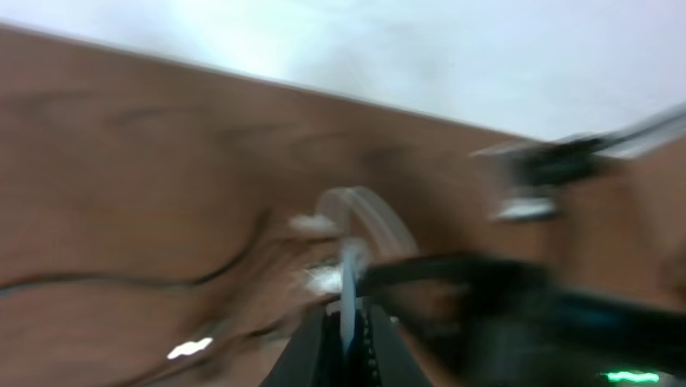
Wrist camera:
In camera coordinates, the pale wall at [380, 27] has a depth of 46.6 cm.
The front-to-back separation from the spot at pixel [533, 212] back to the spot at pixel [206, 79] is 30.3 cm.
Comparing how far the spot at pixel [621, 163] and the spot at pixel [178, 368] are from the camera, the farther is the spot at pixel [621, 163].
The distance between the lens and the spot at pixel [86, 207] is 37.4 cm.
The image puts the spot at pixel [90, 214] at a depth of 37.3 cm.
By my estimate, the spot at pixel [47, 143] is 38.3 cm from the camera.
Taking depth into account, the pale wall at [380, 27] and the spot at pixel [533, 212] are 35.3 cm apart.
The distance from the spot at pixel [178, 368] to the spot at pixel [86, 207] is 18.0 cm.
